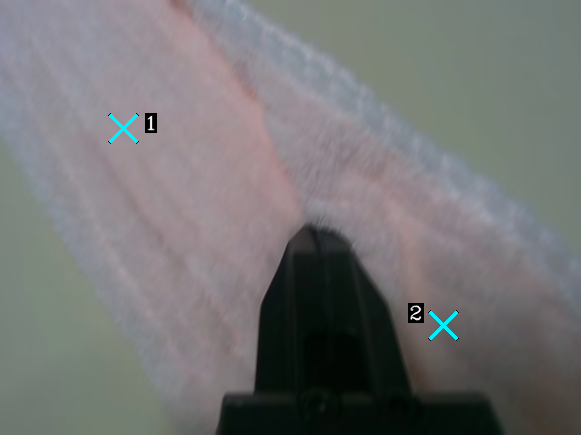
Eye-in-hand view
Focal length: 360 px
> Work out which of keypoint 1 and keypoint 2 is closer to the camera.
Keypoint 2
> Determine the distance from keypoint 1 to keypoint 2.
0.148 m
